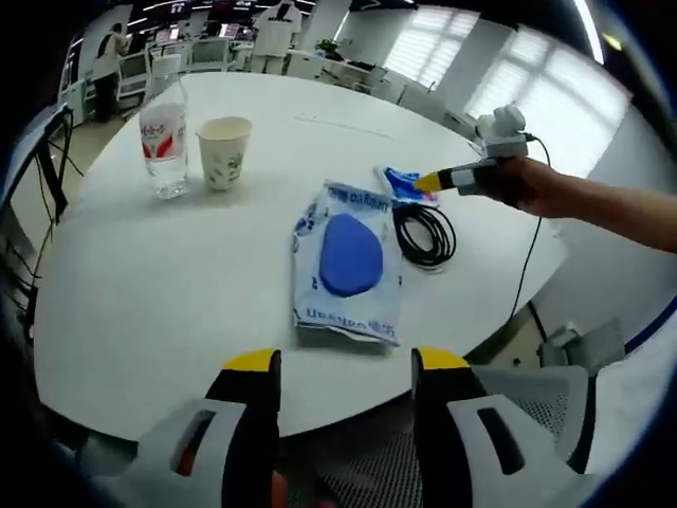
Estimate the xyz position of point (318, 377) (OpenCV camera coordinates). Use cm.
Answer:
(-2.4, 10.8, 17.3)

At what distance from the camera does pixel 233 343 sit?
163 millimetres

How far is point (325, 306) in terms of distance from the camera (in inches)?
8.04

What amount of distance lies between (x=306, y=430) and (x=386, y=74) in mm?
3558

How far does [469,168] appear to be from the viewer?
25.1cm

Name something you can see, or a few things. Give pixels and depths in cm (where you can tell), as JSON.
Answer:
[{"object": "coiled black cable", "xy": [425, 233]}, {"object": "white-and-blue packet", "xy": [347, 260], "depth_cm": 24.8}]

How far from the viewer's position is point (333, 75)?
9.038 feet

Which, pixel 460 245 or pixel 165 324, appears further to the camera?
pixel 460 245

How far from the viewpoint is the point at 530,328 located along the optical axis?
1.644 metres

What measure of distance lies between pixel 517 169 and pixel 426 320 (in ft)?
0.755

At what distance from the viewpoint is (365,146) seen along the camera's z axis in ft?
1.586

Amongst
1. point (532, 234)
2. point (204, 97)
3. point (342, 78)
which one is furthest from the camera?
point (342, 78)

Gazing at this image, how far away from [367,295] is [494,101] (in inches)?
122.70

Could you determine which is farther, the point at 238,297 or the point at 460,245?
the point at 460,245

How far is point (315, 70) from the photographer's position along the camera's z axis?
237.6cm

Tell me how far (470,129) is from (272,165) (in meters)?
2.766

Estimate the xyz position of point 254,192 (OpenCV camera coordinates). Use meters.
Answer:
(-0.122, -0.081, 0.274)

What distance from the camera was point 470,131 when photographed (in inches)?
83.57
